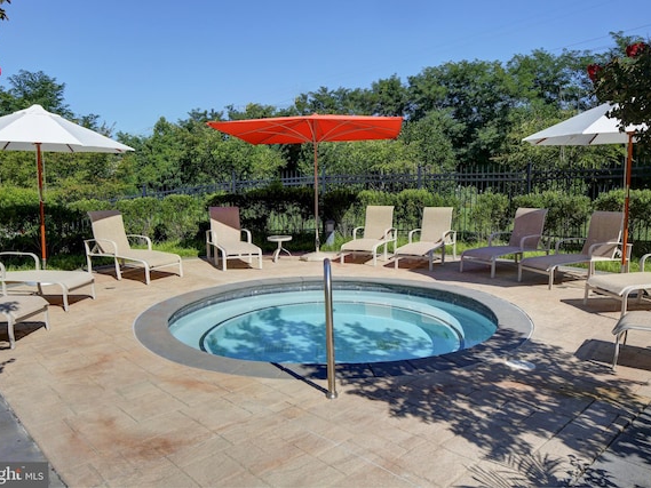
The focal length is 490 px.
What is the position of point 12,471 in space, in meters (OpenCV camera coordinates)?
(-1.70, 1.23, 2.69)

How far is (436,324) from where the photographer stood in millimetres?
6507

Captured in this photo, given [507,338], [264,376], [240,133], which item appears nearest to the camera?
[264,376]

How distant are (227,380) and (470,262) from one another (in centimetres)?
654

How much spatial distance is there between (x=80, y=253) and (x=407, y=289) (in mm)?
7201

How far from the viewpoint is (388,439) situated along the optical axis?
119 inches

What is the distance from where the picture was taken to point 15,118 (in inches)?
283

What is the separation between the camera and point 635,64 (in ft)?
7.64

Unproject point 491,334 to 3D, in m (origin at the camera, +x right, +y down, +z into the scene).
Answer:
(1.94, 1.05, 5.68)

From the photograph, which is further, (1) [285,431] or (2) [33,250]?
(2) [33,250]

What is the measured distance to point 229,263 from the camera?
9814 mm

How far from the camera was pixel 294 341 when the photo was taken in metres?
5.90

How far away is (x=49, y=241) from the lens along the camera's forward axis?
10162mm

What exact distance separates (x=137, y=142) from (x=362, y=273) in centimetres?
2802

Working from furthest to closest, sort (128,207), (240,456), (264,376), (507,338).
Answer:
(128,207) > (507,338) > (264,376) > (240,456)

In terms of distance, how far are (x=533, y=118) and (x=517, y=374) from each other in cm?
2794

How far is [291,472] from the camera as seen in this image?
8.81 ft

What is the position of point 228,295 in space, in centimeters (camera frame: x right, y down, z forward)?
(-145, 77, 732)

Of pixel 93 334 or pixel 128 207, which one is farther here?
pixel 128 207

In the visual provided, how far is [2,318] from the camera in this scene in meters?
5.88

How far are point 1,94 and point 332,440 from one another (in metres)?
30.1

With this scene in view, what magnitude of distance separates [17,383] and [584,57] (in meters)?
46.4
